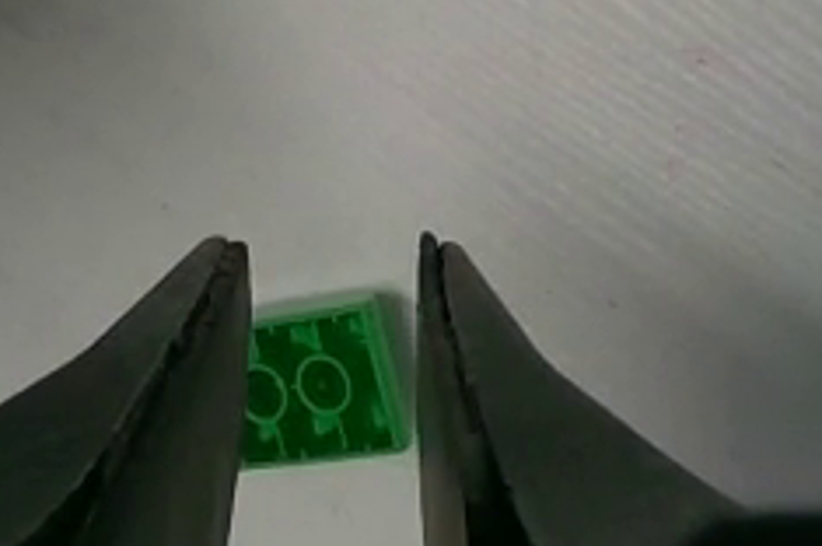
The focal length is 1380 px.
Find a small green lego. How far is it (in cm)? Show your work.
Location: (330, 386)
Opposite edges: (313, 298), (326, 458)
Span in the image = √((326 − 313)² + (458 − 298)²) = 161 px
Real span ≈ 3.5 cm
Distance = focal length × real span / span in the image = 1380 × 3.5 / 161 = 30.0 cm
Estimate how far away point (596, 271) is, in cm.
27.8
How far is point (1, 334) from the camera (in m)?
0.355
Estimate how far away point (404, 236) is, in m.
0.298
